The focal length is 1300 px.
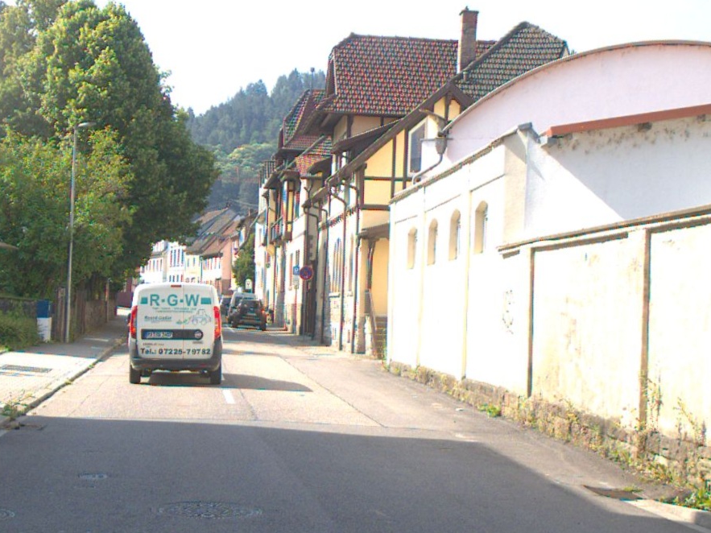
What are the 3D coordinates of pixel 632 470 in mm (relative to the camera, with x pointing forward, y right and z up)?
(13443, 2781, -1971)

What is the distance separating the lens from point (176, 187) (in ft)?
182

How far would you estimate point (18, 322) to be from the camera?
1320 inches

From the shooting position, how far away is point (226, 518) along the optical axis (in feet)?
30.2

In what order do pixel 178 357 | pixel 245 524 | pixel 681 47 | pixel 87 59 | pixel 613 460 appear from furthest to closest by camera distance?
1. pixel 87 59
2. pixel 681 47
3. pixel 178 357
4. pixel 613 460
5. pixel 245 524

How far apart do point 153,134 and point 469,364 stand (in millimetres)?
34802

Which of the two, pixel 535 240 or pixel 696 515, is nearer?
pixel 696 515

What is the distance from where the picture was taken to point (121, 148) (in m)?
53.2

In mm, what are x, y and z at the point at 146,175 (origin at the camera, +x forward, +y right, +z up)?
(52636, -8504, 3530)

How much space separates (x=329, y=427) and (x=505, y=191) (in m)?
5.31

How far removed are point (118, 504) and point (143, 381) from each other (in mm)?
15089

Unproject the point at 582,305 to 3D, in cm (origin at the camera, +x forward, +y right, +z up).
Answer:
(1615, 273, -45)

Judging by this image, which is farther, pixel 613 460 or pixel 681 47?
pixel 681 47

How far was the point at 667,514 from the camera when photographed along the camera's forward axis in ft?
36.1

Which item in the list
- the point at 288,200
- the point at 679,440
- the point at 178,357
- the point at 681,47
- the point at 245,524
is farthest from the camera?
the point at 288,200

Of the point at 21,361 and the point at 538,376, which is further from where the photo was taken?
the point at 21,361

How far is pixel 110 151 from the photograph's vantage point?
50241 mm

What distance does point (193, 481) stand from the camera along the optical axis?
1120cm

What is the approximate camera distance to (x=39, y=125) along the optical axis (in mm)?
54314

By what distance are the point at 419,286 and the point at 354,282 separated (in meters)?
16.5

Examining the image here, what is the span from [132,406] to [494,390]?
5634 millimetres

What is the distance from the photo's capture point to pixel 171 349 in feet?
76.9

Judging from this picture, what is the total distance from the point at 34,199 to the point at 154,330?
17924 mm
